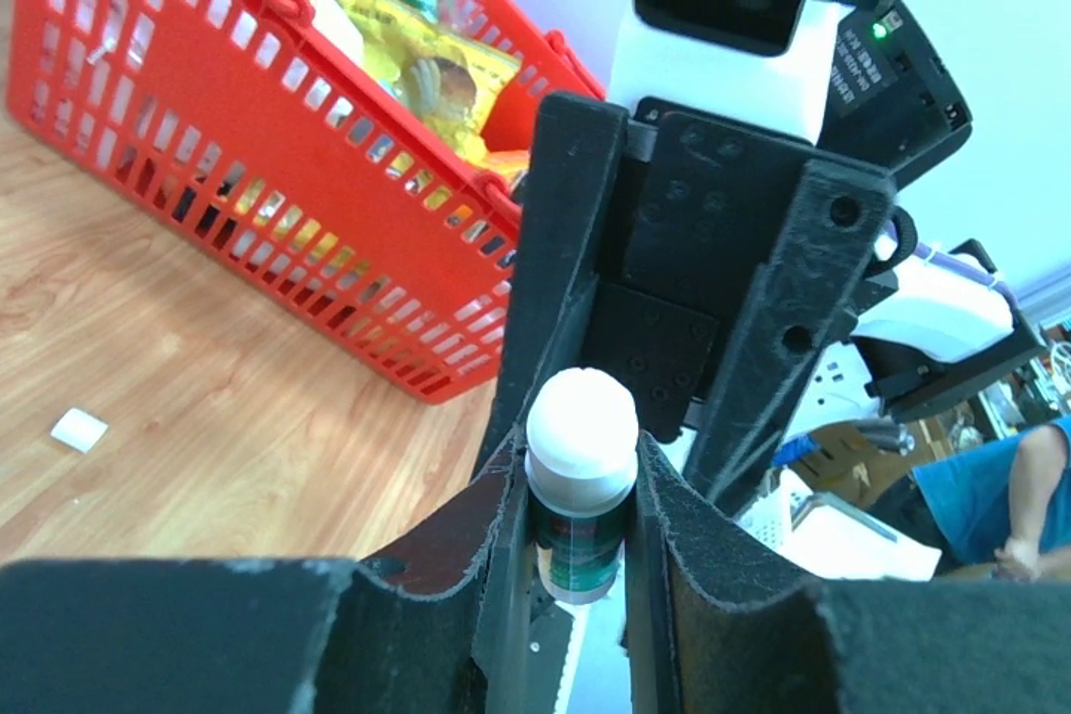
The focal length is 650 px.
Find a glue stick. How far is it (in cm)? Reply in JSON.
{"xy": [582, 417], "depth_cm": 9.6}
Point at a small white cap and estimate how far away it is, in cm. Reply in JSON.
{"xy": [78, 430], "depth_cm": 37.7}
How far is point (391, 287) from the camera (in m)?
0.50
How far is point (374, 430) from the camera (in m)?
0.55
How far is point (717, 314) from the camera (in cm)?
18.4
